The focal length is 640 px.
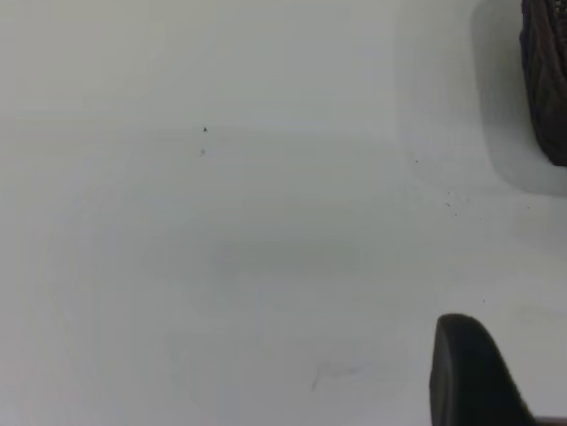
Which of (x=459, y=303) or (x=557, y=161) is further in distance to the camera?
(x=557, y=161)

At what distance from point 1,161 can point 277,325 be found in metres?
0.247

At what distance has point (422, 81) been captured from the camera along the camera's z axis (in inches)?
21.10

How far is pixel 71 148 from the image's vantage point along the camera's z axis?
0.501 meters

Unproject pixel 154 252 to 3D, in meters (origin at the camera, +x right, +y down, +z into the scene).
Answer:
(-0.092, 0.029, 0.460)

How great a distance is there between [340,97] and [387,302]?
0.180 metres

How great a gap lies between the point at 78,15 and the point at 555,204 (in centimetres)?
42.3

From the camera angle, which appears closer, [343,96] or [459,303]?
[459,303]

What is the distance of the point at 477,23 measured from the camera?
1.857 feet

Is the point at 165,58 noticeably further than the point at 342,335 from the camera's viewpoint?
Yes

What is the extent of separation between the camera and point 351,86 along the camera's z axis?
532 millimetres

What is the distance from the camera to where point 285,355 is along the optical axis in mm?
426

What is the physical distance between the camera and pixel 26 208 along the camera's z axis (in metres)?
0.476

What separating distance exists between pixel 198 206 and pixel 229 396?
0.141m

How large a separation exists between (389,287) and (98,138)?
0.825ft

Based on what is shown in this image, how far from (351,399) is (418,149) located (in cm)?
20.2

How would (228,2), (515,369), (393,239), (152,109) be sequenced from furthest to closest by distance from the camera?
(228,2) → (152,109) → (393,239) → (515,369)

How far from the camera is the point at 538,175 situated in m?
0.494

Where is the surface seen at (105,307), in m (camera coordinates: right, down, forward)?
(-0.121, 0.064, 0.441)

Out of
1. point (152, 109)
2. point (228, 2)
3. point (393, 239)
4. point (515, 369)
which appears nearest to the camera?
point (515, 369)

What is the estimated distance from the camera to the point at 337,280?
451mm

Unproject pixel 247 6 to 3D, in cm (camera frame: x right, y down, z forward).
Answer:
(-3.2, -18.2, 57.2)

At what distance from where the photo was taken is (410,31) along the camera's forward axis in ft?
1.843
